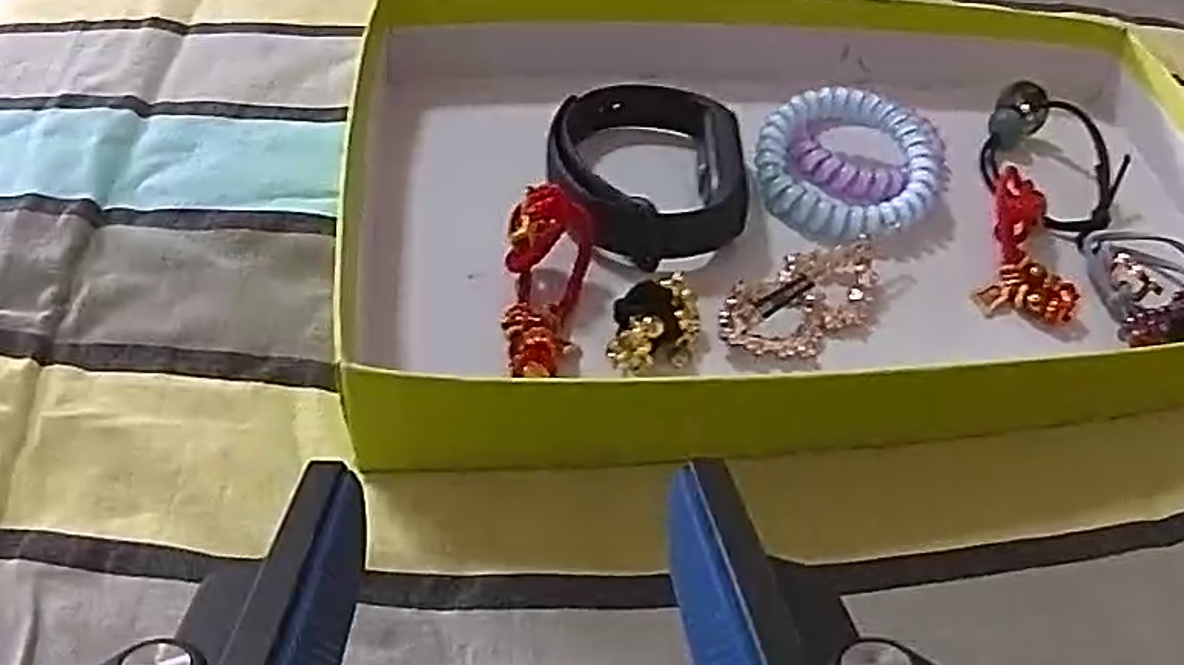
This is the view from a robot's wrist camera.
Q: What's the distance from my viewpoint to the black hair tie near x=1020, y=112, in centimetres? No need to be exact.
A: 29 cm.
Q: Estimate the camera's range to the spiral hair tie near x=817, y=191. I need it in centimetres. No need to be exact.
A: 27 cm.
